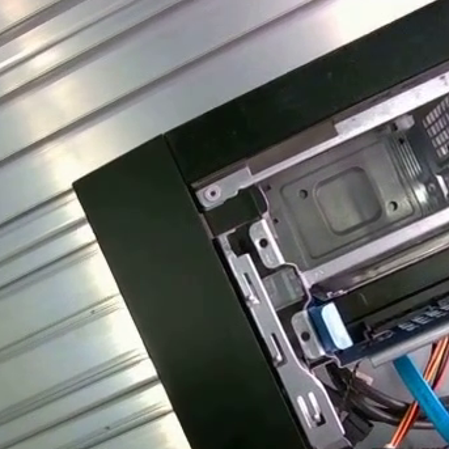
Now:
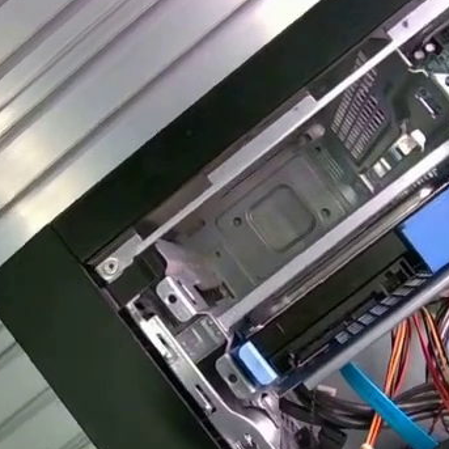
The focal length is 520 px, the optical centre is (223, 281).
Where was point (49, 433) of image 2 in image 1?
[63, 361]
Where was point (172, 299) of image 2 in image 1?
[263, 243]
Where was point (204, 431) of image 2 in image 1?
[272, 379]
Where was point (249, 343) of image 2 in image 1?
[332, 304]
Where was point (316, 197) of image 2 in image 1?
[387, 188]
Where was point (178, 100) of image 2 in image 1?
[272, 58]
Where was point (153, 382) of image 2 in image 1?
[232, 320]
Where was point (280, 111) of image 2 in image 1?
[426, 76]
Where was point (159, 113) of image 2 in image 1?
[249, 67]
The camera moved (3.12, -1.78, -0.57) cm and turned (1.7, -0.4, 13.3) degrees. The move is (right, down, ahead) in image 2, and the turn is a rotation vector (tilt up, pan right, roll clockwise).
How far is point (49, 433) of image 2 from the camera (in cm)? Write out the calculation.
Same point in image 1: (63, 361)
Lens distortion: small
Corrected for the turn = (63, 361) rotated by (-1.7, 0.4, -13.3) degrees = (91, 411)
Parallax in x = 91 - 49 = 42 px
Pixels from centre = 91 - 223 = -132 px
Depth = (focal length * move right - pixels from centre * move ahead) / parallax = (520 * 3.12 - (-132) * (-0.57)) / 42 = (1622.4 - 75.24) / 42 = 1547.16 / 42 = 36.8 cm
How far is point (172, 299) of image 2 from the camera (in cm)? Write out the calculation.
Same point in image 1: (263, 243)
Lens distortion: small
Corrected for the turn = (263, 243) rotated by (-1.7, 0.4, -13.3) degrees = (259, 250)
Parallax in x = 259 - 172 = 87 px
Pixels from centre = 259 - 223 = 36 px
Depth = (focal length * move right - pixels from centre * move ahead) / parallax = (520 * 3.12 - 36 * (-0.57)) / 87 = (1622.4 - (-20.52)) / 87 = 1642.92 / 87 = 18.9 cm
